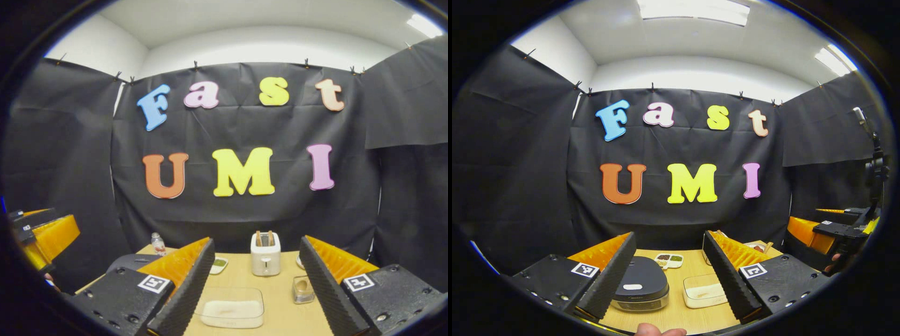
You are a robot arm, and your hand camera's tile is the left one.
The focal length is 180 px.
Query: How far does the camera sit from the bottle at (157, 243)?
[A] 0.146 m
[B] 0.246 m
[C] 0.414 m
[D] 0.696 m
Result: [D] 0.696 m
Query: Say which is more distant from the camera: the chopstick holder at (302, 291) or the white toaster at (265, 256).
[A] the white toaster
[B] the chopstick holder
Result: [A] the white toaster
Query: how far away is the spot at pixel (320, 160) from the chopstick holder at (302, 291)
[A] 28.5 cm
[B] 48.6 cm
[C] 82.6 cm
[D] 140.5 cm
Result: [C] 82.6 cm
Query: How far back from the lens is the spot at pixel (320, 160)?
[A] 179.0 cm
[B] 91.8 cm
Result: [B] 91.8 cm
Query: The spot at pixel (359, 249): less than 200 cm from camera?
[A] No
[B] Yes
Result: [B] Yes
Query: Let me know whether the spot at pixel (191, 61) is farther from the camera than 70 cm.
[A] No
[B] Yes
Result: [B] Yes
